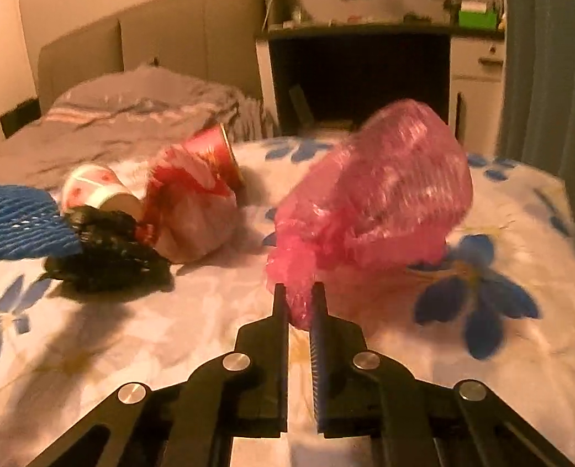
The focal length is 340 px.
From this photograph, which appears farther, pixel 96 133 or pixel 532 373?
pixel 96 133

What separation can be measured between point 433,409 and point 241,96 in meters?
1.50

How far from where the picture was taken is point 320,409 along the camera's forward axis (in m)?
0.07

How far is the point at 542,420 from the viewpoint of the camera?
11.6cm

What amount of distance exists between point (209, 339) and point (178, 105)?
1.36m

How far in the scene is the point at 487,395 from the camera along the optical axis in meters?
0.06

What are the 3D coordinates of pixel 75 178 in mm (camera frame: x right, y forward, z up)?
(-206, 282, 50)

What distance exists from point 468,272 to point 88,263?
0.850ft

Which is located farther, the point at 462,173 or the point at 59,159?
the point at 59,159

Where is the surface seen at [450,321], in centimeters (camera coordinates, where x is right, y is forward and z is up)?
(9.1, 17.2, -5.1)

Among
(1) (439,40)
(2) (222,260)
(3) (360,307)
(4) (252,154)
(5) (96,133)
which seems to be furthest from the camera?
(5) (96,133)

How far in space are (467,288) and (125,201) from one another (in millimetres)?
271

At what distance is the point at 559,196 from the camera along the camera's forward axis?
313 mm

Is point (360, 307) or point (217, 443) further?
point (360, 307)

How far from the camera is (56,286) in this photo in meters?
0.24

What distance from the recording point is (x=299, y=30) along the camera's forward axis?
1.11 metres

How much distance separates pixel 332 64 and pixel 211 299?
1.46 metres

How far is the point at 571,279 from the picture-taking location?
0.19 m

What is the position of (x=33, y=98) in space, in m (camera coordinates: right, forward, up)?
(-2.110, 2.068, 1.067)

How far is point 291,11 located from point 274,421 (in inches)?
71.58

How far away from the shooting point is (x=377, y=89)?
1396mm

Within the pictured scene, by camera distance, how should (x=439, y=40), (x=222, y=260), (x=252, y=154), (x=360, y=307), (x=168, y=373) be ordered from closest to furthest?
1. (x=168, y=373)
2. (x=360, y=307)
3. (x=222, y=260)
4. (x=252, y=154)
5. (x=439, y=40)

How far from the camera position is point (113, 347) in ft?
0.59
